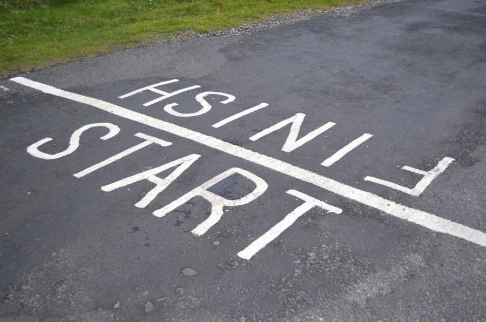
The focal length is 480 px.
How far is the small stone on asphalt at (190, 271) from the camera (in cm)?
443.0
